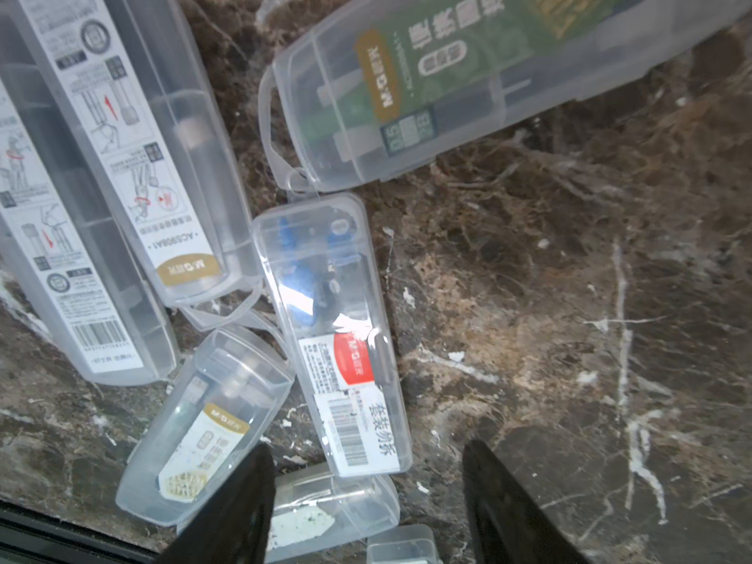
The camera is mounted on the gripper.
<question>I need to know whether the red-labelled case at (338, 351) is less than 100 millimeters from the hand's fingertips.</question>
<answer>yes</answer>
